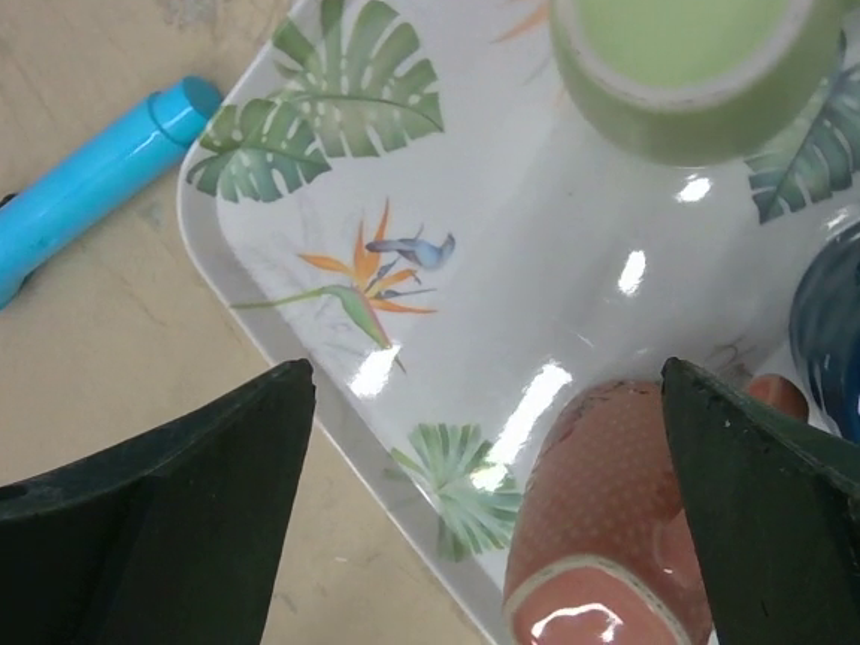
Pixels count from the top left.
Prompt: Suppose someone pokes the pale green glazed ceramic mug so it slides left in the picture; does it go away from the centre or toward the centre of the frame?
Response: toward the centre

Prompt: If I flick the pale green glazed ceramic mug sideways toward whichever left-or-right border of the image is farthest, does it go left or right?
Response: left

